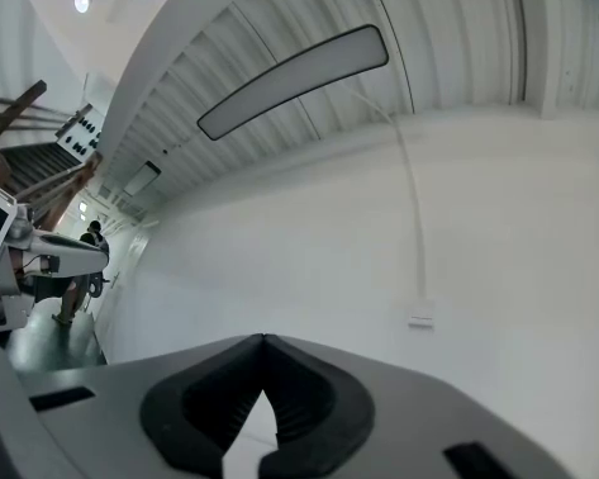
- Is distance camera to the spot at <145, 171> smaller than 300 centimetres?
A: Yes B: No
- A
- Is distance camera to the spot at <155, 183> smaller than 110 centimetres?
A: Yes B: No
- B
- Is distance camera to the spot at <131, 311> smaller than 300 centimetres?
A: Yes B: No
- A
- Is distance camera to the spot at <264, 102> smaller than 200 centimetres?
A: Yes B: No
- A
